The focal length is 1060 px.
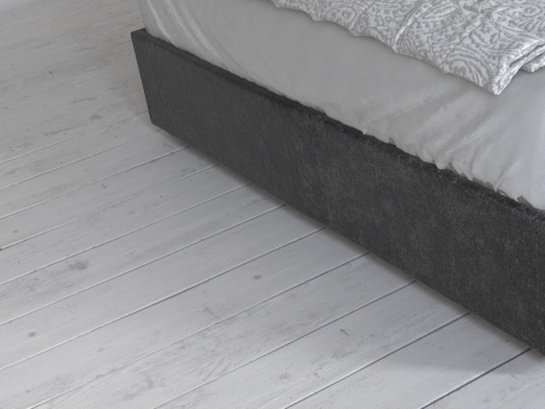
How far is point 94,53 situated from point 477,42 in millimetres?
2365

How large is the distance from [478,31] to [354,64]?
1.00 ft

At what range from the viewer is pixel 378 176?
217 centimetres

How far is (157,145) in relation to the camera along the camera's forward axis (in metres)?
3.12

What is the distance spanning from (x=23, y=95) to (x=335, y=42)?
5.94 feet

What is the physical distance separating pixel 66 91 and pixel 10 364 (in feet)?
5.26

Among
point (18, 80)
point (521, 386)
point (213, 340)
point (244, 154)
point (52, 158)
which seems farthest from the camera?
point (18, 80)

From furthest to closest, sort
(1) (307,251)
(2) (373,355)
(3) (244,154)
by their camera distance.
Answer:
(3) (244,154)
(1) (307,251)
(2) (373,355)

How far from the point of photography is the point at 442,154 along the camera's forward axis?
1.94 metres

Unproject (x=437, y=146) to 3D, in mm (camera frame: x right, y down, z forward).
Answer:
(304, -106, 1964)

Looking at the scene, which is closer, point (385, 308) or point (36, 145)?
point (385, 308)

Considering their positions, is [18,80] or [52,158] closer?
[52,158]

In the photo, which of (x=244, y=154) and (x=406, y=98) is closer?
(x=406, y=98)

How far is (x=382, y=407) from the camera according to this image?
1896 mm

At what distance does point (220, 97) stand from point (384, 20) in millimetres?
748

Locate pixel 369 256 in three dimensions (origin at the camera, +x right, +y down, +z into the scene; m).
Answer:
(0.22, 0.12, 2.38)

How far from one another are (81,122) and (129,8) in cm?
117

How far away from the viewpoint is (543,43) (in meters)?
1.78

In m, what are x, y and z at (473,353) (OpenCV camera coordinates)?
(0.38, 0.28, 2.00)

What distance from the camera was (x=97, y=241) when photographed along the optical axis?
2.65 metres

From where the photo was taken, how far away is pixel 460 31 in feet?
6.20

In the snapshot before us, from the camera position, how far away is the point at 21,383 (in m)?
2.14

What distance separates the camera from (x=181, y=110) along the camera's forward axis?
2944 mm
